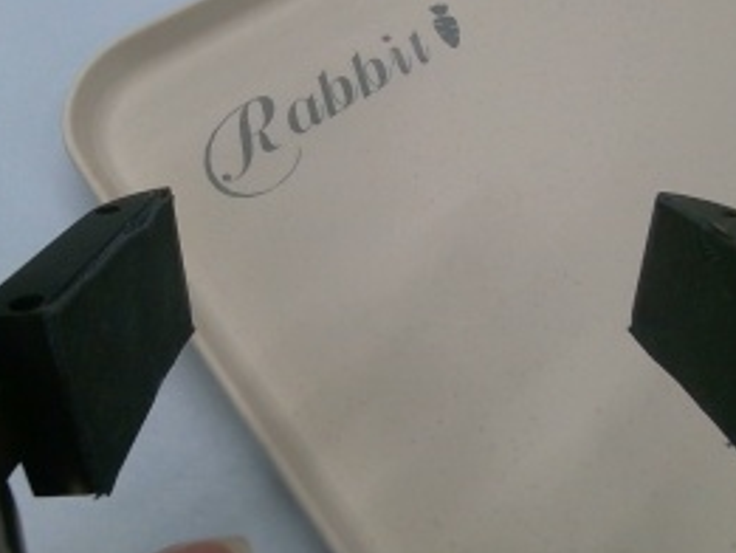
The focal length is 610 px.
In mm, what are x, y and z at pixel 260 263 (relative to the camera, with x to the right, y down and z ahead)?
(-30, -4, 175)

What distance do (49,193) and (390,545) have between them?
14.1 centimetres

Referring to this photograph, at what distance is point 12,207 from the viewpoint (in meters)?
0.182

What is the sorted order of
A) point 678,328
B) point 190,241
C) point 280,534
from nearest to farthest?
1. point 678,328
2. point 280,534
3. point 190,241

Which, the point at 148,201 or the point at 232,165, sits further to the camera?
the point at 232,165

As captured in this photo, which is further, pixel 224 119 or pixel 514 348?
pixel 224 119

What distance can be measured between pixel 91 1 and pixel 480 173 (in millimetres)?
150

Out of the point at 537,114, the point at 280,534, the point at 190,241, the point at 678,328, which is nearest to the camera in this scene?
the point at 678,328

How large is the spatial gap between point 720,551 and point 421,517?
73 millimetres

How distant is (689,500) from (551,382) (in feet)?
0.144

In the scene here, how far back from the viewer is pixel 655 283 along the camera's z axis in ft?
0.327

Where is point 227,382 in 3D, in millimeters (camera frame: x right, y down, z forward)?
(-35, 26, 151)

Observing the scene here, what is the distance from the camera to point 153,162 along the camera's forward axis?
0.188 m

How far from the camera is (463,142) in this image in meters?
0.193

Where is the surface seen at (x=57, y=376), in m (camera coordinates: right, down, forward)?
(-0.037, 0.012, 0.072)

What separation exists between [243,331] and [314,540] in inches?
2.23

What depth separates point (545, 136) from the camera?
7.67 inches

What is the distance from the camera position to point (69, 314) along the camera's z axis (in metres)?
0.073

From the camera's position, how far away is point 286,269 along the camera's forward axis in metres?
0.174

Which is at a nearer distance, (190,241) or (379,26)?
(190,241)

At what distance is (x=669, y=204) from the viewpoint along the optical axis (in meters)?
0.095

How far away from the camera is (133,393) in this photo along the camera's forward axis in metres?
0.088

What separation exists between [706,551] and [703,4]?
0.186 m
